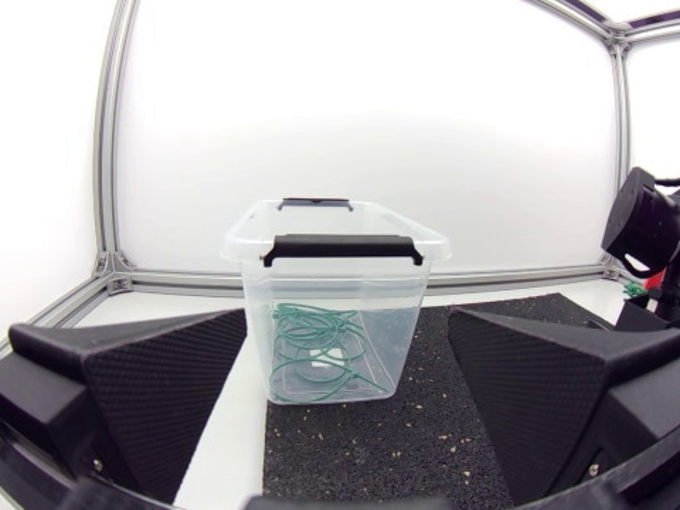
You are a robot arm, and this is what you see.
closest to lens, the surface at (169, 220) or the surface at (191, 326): the surface at (191, 326)
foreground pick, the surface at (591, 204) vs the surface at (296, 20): the surface at (296, 20)
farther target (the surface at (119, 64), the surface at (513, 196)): the surface at (513, 196)
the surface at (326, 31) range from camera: 20 inches
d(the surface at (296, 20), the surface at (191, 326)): 25 inches
